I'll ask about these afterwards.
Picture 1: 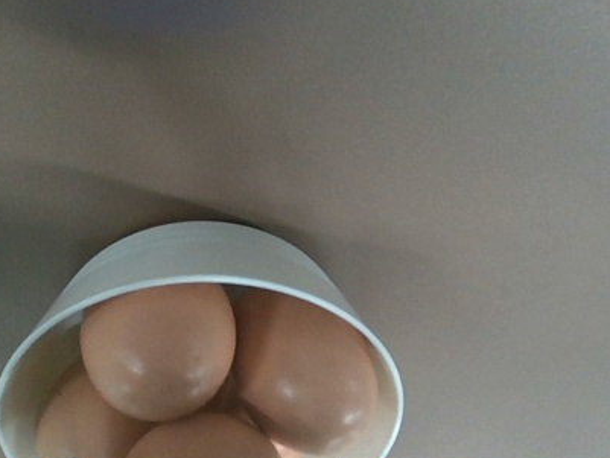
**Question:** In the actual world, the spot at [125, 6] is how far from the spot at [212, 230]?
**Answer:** 62 mm

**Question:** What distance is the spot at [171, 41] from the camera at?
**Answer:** 153 mm

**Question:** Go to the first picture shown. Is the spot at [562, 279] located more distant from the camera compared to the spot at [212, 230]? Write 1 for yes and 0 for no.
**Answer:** 1

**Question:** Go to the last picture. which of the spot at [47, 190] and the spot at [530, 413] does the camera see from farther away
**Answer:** the spot at [530, 413]

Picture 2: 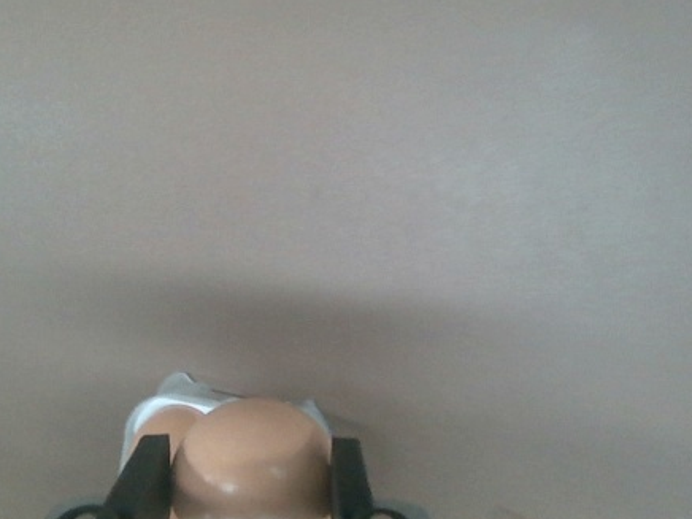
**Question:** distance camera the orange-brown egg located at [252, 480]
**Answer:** 143 mm

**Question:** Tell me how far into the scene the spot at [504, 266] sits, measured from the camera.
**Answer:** 314 mm

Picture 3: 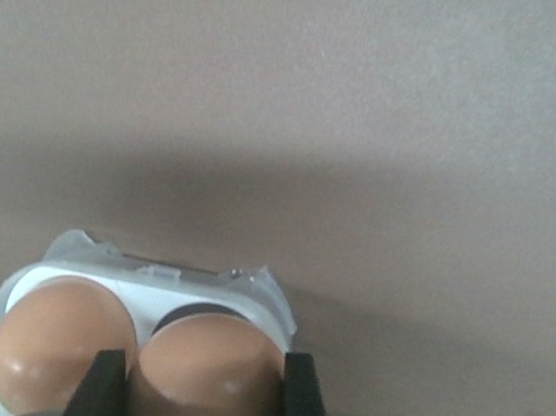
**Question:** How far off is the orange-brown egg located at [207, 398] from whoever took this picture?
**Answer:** 146 mm

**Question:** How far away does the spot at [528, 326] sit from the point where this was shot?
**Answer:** 220 mm

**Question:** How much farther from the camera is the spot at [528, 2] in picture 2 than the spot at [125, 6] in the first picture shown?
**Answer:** 165 mm

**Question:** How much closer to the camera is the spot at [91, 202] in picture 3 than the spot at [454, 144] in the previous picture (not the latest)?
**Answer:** 88 mm

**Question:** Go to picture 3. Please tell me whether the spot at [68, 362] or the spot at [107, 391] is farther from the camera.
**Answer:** the spot at [68, 362]

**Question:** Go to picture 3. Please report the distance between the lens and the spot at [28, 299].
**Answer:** 179 mm

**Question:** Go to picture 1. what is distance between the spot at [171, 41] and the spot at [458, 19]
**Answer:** 75 mm

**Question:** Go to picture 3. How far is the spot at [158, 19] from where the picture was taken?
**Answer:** 216 mm

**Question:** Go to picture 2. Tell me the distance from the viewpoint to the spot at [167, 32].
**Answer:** 331 mm

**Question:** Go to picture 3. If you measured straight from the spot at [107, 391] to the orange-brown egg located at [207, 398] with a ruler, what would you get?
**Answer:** 23 mm

